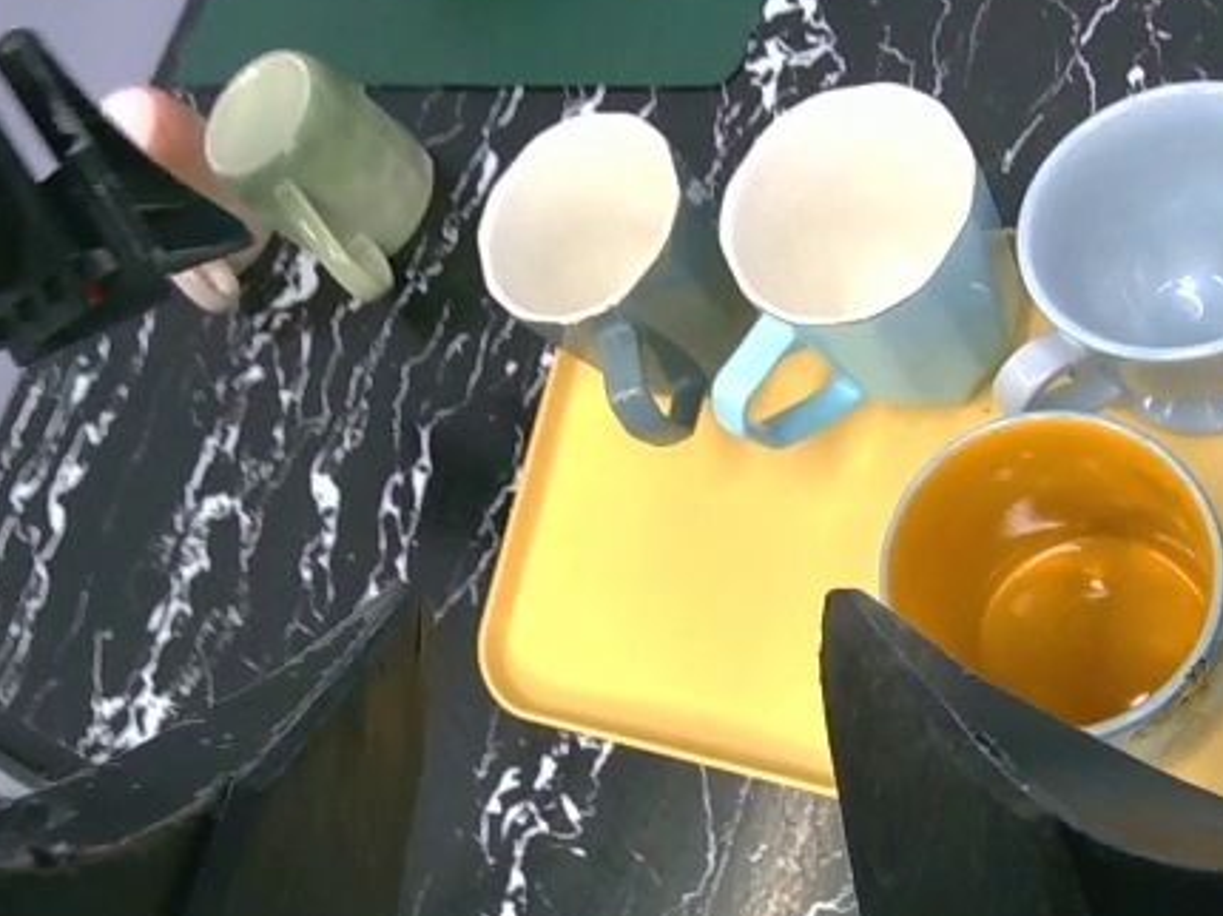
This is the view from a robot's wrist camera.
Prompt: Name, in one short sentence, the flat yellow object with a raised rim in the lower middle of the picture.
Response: It is a tray.

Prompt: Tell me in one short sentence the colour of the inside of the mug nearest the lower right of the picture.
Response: The inside of that mug is orange.

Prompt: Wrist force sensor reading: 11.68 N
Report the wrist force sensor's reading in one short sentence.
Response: The wrist force sensor reads 11.68 N.

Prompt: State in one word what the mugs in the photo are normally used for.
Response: Drinking

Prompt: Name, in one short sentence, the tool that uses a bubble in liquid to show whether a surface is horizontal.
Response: That tool is a spirit level.

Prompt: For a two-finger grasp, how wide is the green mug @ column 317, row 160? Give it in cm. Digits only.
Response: 8.1

